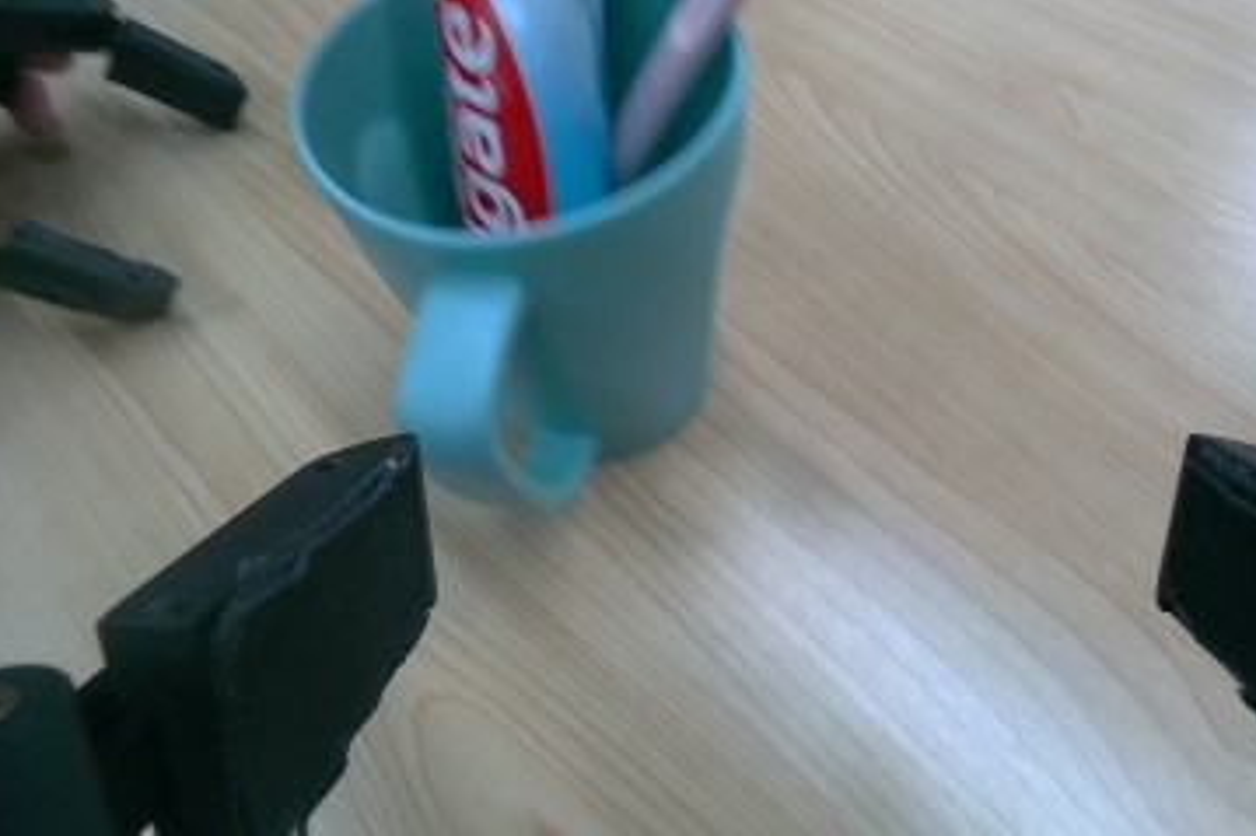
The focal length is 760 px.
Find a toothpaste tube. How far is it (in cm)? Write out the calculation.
Position in the image: (519, 40)
Opposite edges: (448, 116), (602, 107)
Size in the image = √((602 - 448)² + (116 - 107)²) = 154 px
True size ≈ 3.0 cm
Depth = focal length · true size / size in the image = 760 · 3.0 / 154 = 14.8 cm
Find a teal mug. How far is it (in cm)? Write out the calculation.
Position in the image: (554, 365)
Opposite edges: (356, 237), (713, 281)
Size in the image = √((713 - 356)² + (281 - 237)²) = 360 px
True size ≈ 7.2 cm
Depth = focal length · true size / size in the image = 760 · 7.2 / 360 = 15.2 cm
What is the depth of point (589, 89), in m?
0.151
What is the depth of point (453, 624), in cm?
19.5
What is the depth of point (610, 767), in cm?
17.8
